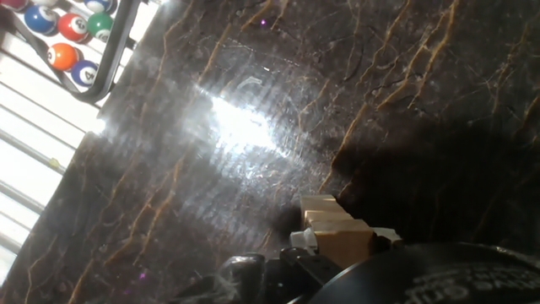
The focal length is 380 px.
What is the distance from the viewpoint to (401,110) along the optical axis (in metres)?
0.36

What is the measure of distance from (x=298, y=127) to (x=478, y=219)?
0.19m

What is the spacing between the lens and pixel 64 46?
35.0cm

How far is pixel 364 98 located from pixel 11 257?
1.214 feet

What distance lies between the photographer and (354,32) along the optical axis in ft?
1.17

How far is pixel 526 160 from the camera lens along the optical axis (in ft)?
1.17

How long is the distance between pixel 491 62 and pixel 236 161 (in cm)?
25.4

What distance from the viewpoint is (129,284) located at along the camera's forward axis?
0.36 m

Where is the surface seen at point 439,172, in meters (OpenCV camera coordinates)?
(0.152, 0.017, 0.357)

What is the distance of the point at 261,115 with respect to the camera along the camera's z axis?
36.0cm

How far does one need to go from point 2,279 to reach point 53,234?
0.07 m

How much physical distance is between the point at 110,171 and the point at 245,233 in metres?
0.14

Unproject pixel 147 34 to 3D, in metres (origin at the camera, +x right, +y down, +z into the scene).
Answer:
(-0.121, -0.113, 0.361)

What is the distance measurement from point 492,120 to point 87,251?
40.0 centimetres

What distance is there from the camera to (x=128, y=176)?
0.36 metres

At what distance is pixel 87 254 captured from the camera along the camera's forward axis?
366 mm

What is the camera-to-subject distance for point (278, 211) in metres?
0.36

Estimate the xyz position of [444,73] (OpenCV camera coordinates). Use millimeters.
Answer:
(156, -75, 356)
